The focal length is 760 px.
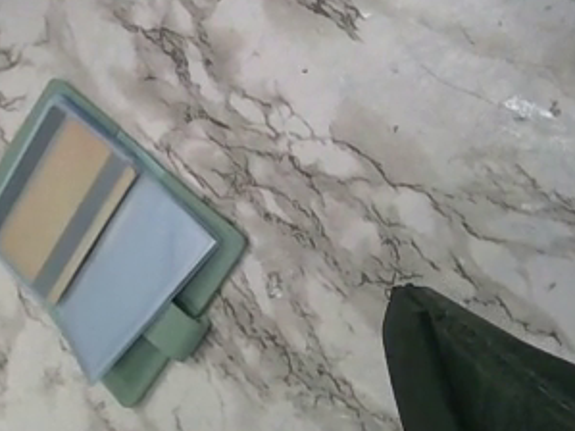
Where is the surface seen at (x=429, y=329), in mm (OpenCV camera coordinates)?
(24, 19, 131)

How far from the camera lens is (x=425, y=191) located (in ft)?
1.04

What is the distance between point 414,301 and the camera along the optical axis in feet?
0.47

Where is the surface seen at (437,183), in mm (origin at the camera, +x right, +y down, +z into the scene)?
(60, -13, 315)

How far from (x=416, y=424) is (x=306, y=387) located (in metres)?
0.19

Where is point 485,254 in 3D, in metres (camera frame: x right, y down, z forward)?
(0.076, 0.015, 0.303)

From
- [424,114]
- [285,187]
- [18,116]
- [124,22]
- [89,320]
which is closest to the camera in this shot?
[424,114]

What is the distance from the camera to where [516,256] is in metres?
0.30

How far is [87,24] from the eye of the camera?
0.41 meters

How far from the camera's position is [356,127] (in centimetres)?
33.3

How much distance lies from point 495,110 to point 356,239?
0.08 metres

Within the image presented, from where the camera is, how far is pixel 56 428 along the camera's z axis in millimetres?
389

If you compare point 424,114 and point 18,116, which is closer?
point 424,114

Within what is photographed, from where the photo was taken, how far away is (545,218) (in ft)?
0.97

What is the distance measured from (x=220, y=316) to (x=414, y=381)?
0.715 feet

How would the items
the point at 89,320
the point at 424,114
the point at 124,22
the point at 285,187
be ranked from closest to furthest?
1. the point at 424,114
2. the point at 285,187
3. the point at 89,320
4. the point at 124,22

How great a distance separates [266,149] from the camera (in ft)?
1.16

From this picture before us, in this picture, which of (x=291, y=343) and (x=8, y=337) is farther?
(x=8, y=337)

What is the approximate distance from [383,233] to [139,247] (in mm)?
119

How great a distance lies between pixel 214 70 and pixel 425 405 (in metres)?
0.26

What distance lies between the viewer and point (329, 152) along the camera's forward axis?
0.34 meters

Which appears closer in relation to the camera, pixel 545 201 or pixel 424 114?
pixel 545 201
